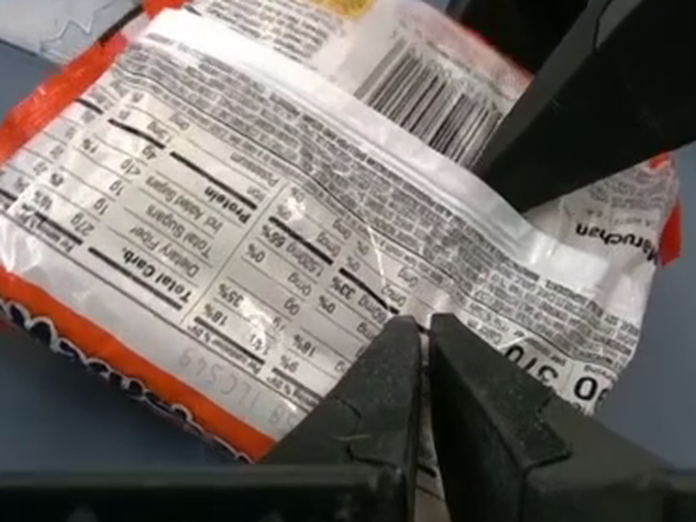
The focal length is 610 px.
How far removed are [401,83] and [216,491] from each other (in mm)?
97

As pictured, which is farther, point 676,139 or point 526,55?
point 526,55

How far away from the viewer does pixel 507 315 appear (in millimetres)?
107

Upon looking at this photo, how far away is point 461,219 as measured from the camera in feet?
0.357

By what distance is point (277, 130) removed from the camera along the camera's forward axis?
11.1cm

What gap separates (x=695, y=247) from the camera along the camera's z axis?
0.536ft

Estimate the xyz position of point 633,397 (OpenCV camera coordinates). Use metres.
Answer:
(0.063, 0.030, 0.132)

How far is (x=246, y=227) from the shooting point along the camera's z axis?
104 mm

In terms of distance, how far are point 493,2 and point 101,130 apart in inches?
3.57

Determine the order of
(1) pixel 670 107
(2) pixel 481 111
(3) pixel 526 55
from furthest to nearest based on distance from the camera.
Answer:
(3) pixel 526 55 → (2) pixel 481 111 → (1) pixel 670 107

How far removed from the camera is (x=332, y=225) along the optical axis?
10.7cm

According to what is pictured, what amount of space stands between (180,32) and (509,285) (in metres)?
0.080

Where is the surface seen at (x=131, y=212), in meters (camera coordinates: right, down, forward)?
(-0.036, -0.008, 0.102)

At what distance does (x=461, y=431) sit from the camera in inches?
3.19

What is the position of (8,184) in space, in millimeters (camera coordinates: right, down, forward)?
(-57, -13, 102)

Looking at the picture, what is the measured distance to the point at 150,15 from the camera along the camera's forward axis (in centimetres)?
12.5

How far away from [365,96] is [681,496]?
9.3 centimetres

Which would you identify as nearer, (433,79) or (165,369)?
(165,369)

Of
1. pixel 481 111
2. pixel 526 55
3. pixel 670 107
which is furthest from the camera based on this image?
pixel 526 55

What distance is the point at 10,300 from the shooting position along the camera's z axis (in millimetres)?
97

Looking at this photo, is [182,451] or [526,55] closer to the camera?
[182,451]

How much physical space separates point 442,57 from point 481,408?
0.078 m
